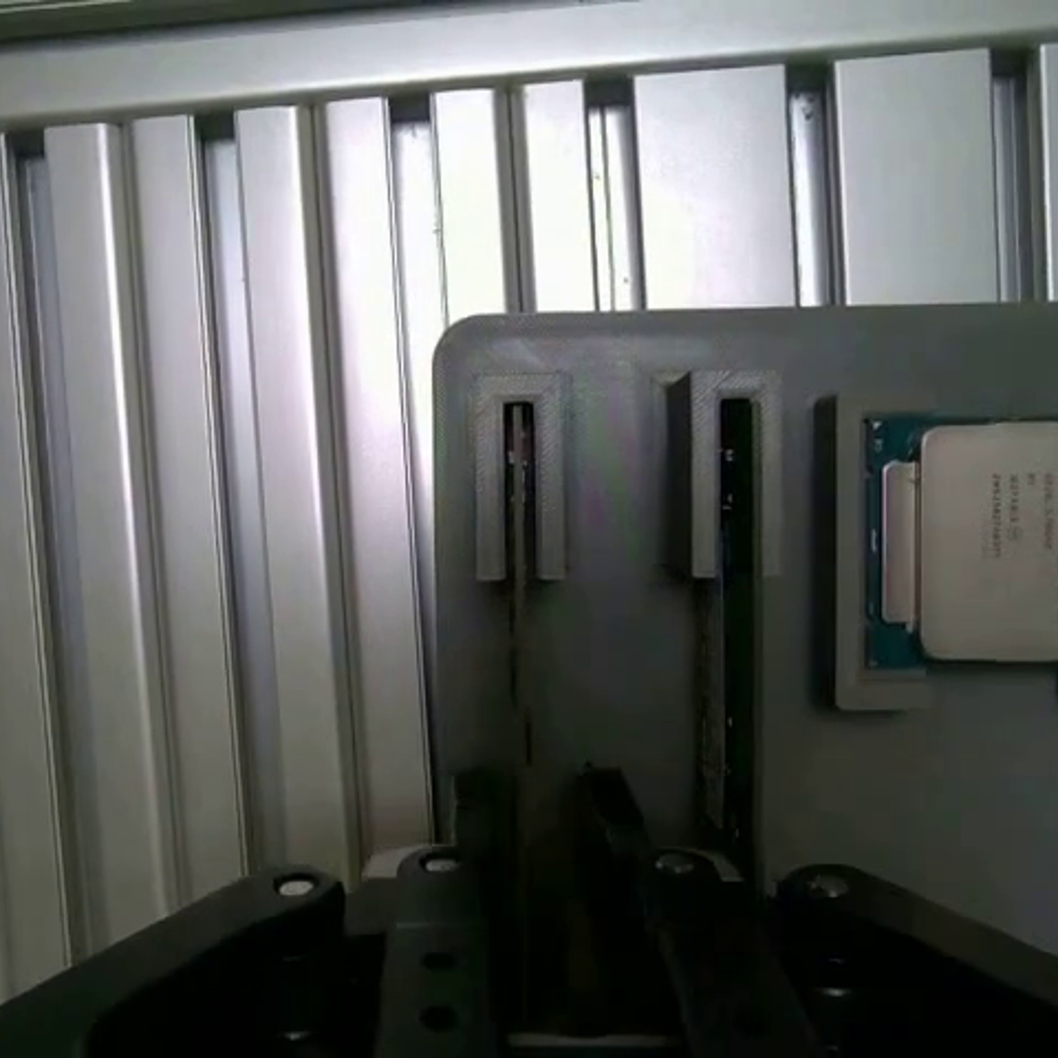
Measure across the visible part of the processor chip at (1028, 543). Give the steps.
Physical size ≈ 4.2 cm
Edge pixels: (1028, 422), (1028, 660)
Size in the image = 660 - 422 = 238 px
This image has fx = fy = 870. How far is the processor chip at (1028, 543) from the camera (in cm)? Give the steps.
Distance from the camera = focal length · physical size / size in the image = 870 · 4.2 / 238 = 15.4 cm
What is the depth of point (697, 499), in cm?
14.8
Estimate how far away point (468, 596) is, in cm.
17.0
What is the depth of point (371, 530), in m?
0.18
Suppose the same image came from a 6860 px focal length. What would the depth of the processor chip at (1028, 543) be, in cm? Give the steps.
Distance from the camera = focal length · physical size / size in the image = 6860 · 4.2 / 238 = 121.1 cm
